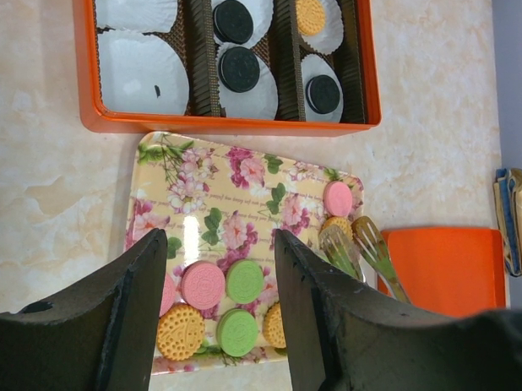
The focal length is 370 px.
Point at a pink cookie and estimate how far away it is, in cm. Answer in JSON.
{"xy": [202, 280], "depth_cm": 34.7}
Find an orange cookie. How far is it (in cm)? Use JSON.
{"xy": [180, 331], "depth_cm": 33.1}
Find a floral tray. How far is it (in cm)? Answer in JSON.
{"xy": [220, 192], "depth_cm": 37.1}
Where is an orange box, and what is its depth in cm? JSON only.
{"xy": [102, 120], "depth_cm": 27.9}
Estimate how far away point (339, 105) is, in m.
0.45
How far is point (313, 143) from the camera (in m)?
0.45
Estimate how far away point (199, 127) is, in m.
0.32
